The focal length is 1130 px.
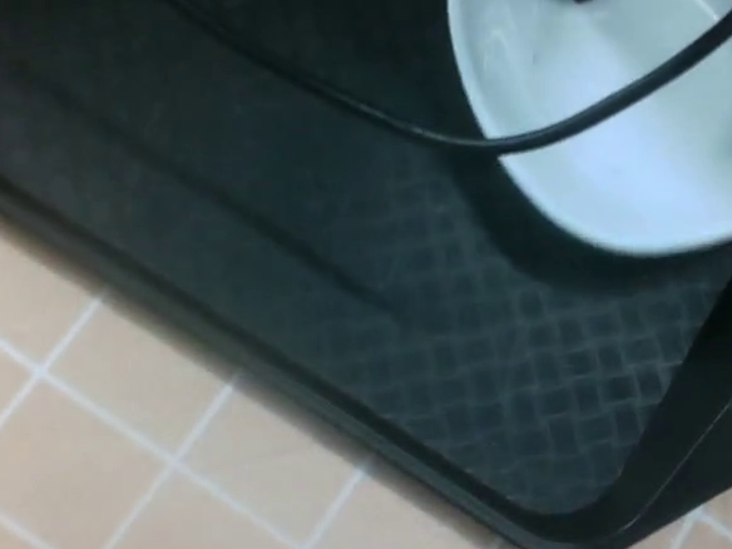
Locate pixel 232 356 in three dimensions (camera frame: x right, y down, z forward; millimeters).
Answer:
(-41, 25, 358)

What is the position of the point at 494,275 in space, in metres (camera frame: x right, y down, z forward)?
(0.042, 0.000, 0.370)

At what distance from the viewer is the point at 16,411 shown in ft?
1.171

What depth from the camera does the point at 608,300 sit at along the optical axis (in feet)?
1.219

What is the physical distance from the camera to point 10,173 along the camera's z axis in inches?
14.42

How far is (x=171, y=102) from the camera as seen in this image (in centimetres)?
37.4

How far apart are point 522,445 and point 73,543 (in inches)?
5.44

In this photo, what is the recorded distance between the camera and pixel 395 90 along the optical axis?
38.0cm

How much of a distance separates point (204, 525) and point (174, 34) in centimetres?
15.7

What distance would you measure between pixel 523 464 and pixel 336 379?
65 mm

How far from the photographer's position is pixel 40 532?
351mm

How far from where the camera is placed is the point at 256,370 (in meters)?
0.357

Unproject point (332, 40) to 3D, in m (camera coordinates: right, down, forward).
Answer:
(-0.011, -0.078, 0.382)

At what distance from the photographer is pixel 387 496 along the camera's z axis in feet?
1.175

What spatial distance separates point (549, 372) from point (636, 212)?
0.194ft

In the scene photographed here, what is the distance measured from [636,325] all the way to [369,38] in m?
0.131

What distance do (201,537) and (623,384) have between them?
0.463 ft

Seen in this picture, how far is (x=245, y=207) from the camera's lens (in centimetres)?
37.0
